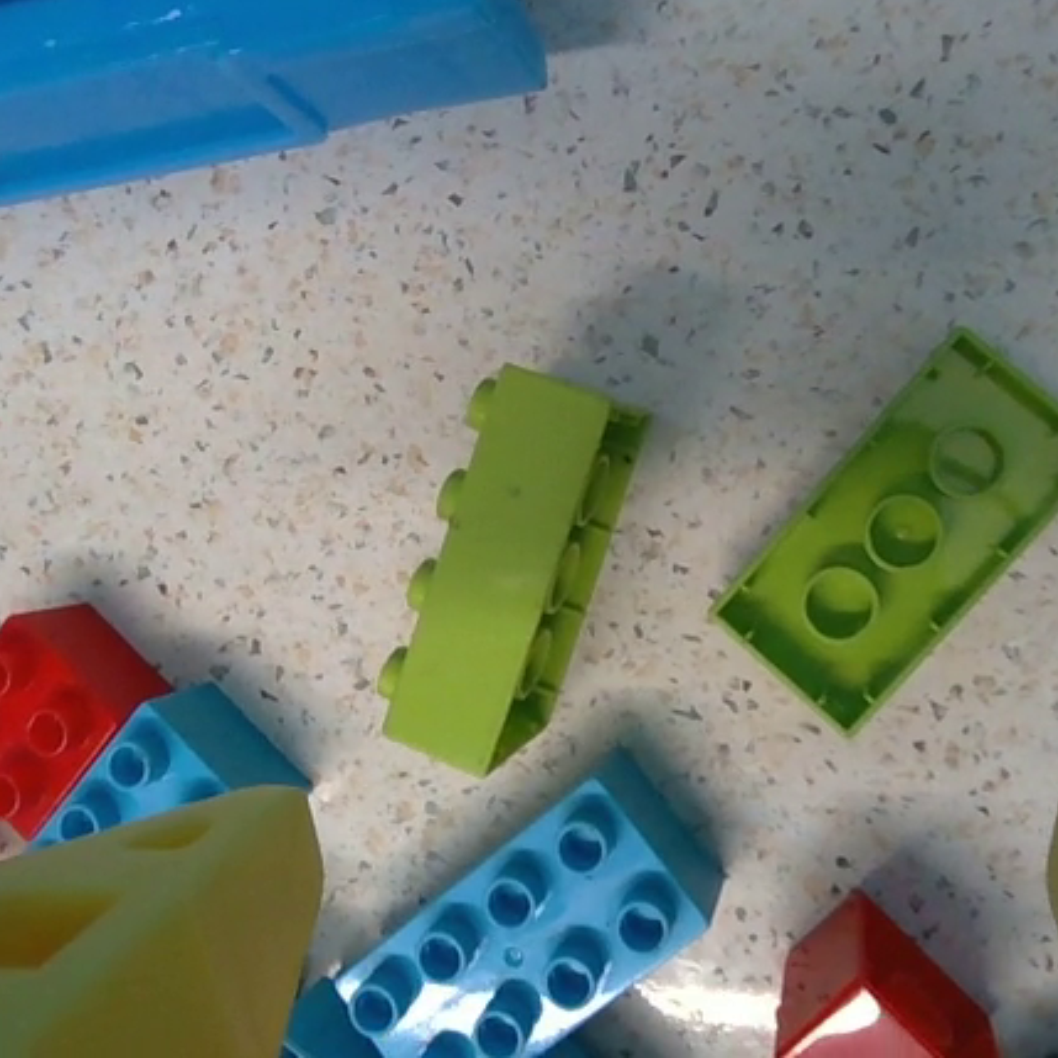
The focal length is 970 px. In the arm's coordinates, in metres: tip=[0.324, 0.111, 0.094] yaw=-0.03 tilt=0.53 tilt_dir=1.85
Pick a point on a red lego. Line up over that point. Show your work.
Red lego: at (57, 681)
Where the gripper would land: (761, 684)
Gap right in the picture ≈ -0.133 m
Gap up in the picture ≈ 0.001 m
Picture right, in the arm's axes = (cos(yaw), sin(yaw)) = (cos(-0.03), sin(-0.03)) = (1.000, -0.030)
Picture up, in the arm's axes = (-sin(yaw), cos(yaw)) = (0.030, 1.000)
Move = gap right × picture right + gap up × picture up = -0.133 × (1.000, -0.030) + 0.001 × (0.030, 1.000) = (-0.133, 0.005) m
Goal = tip + move = (0.324, 0.111) + (-0.133, 0.005) = (0.191, 0.116) m
Length of the move = √((-0.133)² + 0.005²) = 0.133 m
Lined up to begin with (within 0.02 m)? 0.133 ≥ 0.02, so no
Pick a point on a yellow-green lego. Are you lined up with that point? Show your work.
Yellow-green lego: at (501, 600)
Where the gripper would land: (761, 684)
Gap right in the picture ≈ -0.039 m
Gap up in the picture ≈ 0.018 m
Picture right, in the arm's axes = (cos(yaw), sin(yaw)) = (cos(-0.03), sin(-0.03)) = (1.000, -0.030)
Picture up, in the arm's axes = (-sin(yaw), cos(yaw)) = (0.030, 1.000)
Move = gap right × picture right + gap up × picture up = -0.039 × (1.000, -0.030) + 0.018 × (0.030, 1.000) = (-0.038, 0.019) m
Goal = tip + move = (0.324, 0.111) + (-0.038, 0.019) = (0.286, 0.130) m
Length of the move = √((-0.038)² + 0.019²) = 0.042 m
Lined up (within 0.02 m)? 0.042 ≥ 0.02, so no
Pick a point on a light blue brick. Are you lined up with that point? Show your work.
Light blue brick: at (600, 891)
Where the gripper would land: (761, 684)
Gap right in the picture ≈ -0.026 m
Gap up in the picture ≈ -0.032 m
Picture right, in the arm's axes = (cos(yaw), sin(yaw)) = (cos(-0.03), sin(-0.03)) = (1.000, -0.030)
Picture up, in the arm's axes = (-sin(yaw), cos(yaw)) = (0.030, 1.000)
Move = gap right × picture right + gap up × picture up = -0.026 × (1.000, -0.030) + (-0.032) × (0.030, 1.000) = (-0.027, -0.031) m
Goal = tip + move = (0.324, 0.111) + (-0.027, -0.031) = (0.297, 0.080) m
Length of the move = √((-0.027)² + (-0.031)²) = 0.041 m
Lined up (within 0.02 m)? 0.041 ≥ 0.02, so no
